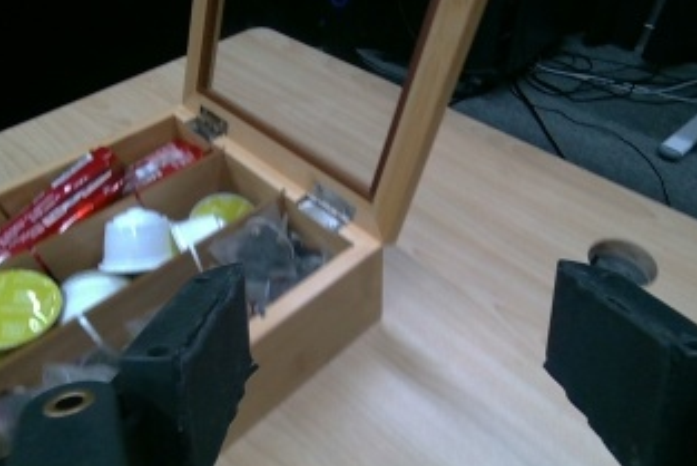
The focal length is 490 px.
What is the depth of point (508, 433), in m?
0.283
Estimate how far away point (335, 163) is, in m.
0.311
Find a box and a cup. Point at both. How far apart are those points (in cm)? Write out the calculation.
Box: at (339, 206), depth ≈ 30.2 cm
Cup: at (136, 241), depth ≈ 29.5 cm
Difference in the image plane ≈ 12.5 cm
Depth difference = 30.2 − 29.5 = 0.7 cm
Distance = √(difference in the image plane² + depth difference²) = √(12.5² + 0.7²) = 12.5 cm
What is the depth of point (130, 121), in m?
0.513
